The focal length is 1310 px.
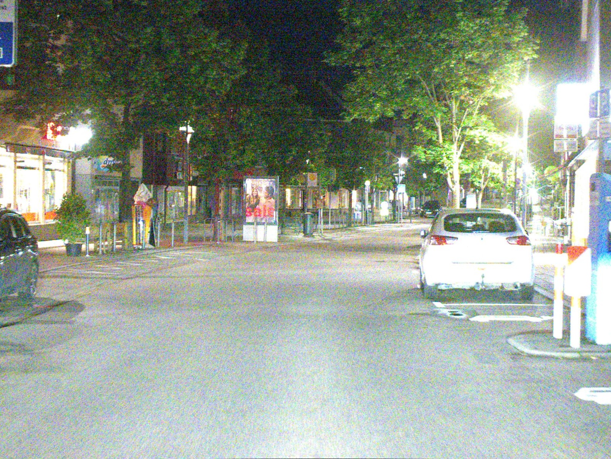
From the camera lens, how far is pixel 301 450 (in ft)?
27.1

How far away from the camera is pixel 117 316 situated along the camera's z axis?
704 inches

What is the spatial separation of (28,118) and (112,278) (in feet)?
44.2

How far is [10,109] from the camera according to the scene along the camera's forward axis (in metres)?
38.6

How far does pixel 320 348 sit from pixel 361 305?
5559 millimetres

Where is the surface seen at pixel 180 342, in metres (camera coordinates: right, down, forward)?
(-1.38, 1.24, 14.54)

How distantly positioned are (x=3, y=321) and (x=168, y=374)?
247 inches

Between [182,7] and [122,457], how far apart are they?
98.6ft

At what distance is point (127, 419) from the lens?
9.37 metres

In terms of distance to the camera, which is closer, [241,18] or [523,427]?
[523,427]

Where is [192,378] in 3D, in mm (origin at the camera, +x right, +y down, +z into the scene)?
(-1002, 1309, 11569)

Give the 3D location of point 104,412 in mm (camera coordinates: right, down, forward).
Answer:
(-1478, 1340, 9650)

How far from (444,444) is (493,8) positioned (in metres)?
32.1

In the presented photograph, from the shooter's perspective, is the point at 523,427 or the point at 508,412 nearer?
the point at 523,427

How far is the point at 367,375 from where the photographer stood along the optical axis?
1166 centimetres

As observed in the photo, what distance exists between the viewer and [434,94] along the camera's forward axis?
3993 centimetres

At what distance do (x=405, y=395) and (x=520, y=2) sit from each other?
27.7 meters

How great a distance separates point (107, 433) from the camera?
884 cm

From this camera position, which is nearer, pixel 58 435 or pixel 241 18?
pixel 58 435

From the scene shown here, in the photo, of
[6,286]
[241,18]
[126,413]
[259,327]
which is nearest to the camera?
[126,413]

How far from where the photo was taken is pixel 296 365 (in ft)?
40.6

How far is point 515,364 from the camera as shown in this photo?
12.5 m

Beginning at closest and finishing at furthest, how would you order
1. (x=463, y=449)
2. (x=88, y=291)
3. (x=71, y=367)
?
(x=463, y=449)
(x=71, y=367)
(x=88, y=291)
